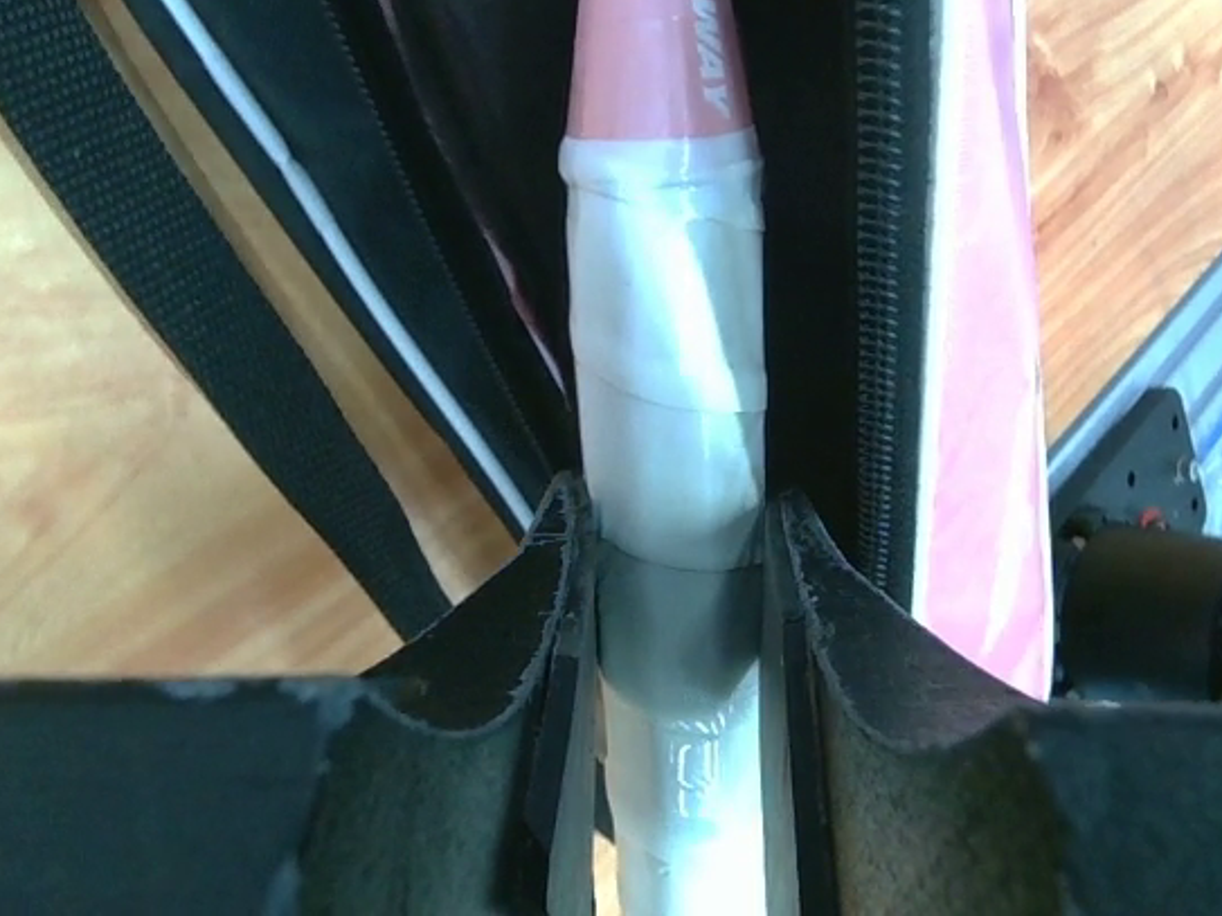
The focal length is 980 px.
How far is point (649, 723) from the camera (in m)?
0.14
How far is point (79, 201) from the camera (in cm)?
15.7
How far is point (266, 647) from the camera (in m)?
0.18
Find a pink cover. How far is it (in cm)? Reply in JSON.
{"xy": [980, 602], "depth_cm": 15.1}
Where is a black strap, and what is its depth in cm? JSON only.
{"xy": [73, 138], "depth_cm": 15.5}
